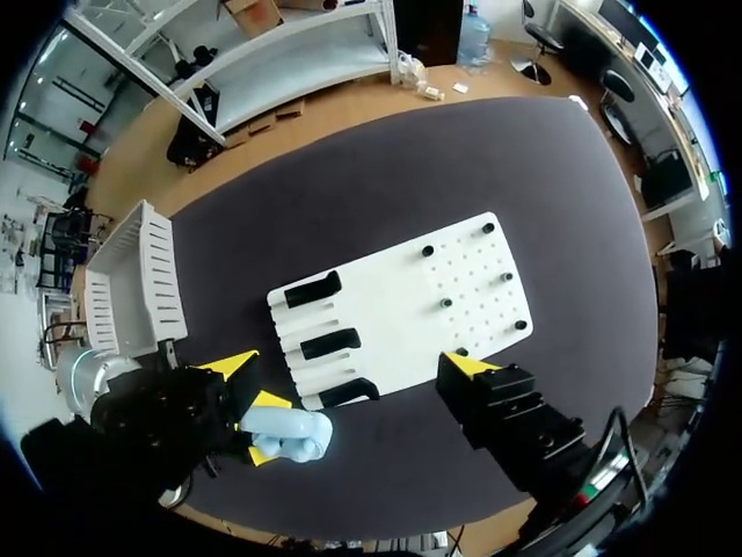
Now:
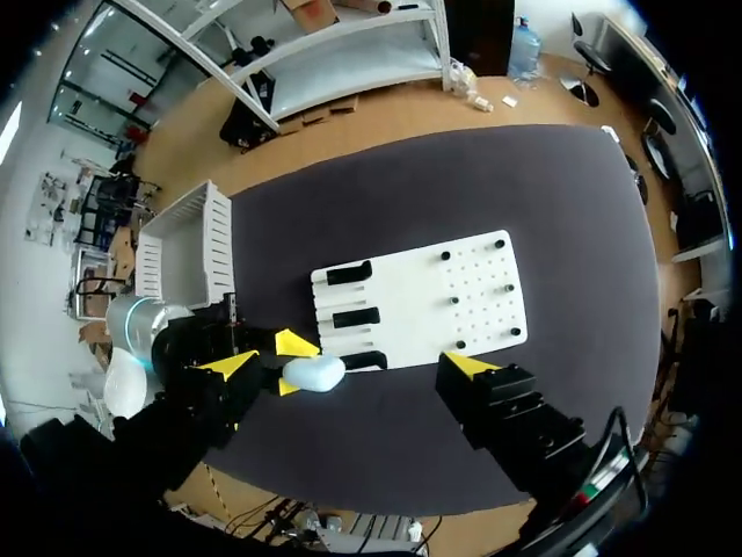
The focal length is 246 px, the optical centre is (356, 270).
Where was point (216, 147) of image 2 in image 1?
[163, 170]
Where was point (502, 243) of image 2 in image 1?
[491, 226]
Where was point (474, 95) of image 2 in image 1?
[424, 86]
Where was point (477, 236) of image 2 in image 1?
[460, 223]
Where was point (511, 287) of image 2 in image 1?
[509, 275]
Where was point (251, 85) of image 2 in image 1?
[195, 99]
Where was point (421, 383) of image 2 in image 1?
[422, 402]
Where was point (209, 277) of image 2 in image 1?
[153, 315]
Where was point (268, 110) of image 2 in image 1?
[213, 124]
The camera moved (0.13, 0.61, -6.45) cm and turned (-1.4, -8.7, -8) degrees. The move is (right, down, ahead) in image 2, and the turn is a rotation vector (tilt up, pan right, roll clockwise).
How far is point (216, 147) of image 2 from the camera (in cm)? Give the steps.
Same point in image 1: (163, 170)
Lens distortion: too large to triangulate
Depth by eye ≈ 164.4 cm
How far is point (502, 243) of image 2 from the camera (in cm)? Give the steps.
Same point in image 1: (491, 226)
Lens distortion: too large to triangulate
Depth by eye ≈ 28.6 cm
